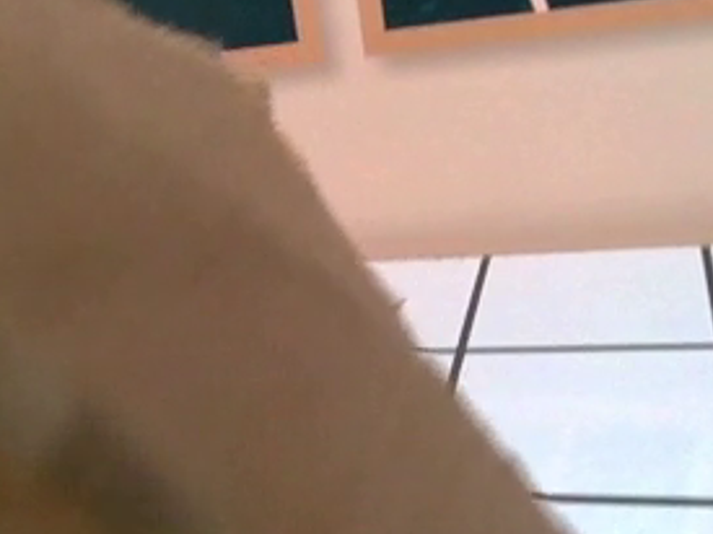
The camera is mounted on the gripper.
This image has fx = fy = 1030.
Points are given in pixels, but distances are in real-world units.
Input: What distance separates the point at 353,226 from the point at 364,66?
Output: Roughly 8.3 centimetres.
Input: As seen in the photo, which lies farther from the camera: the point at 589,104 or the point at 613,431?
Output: The point at 589,104, by depth.
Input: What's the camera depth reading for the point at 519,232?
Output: I'd say 52.0 centimetres.
